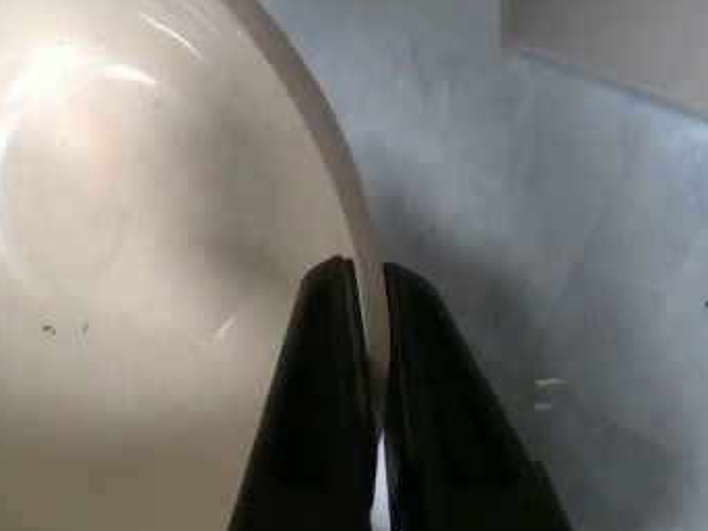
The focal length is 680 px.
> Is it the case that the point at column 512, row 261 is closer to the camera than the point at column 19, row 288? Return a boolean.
false
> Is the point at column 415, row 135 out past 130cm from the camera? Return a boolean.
false
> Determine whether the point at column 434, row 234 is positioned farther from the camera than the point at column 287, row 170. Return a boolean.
true
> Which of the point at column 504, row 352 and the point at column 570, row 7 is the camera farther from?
the point at column 504, row 352
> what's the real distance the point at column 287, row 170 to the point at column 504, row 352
52.5cm
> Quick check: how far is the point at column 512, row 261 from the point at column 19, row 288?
51.3cm
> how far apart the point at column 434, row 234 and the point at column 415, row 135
9.5cm
